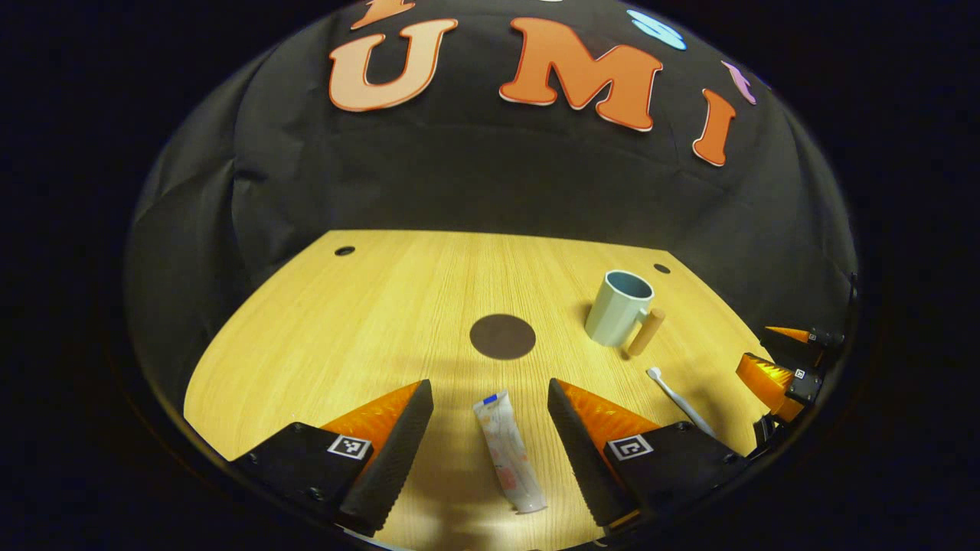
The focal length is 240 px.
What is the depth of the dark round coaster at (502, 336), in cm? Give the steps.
True span ≈ 8.9 cm
Opposite edges: (469, 337), (535, 337)
Span in pixels = 535 − 469 = 66 px
Depth = focal length × true span / span in pixels = 240 × 8.9 / 66 = 32.4 cm
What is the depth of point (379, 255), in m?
0.500
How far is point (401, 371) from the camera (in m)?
0.258
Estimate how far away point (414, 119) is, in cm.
41.4
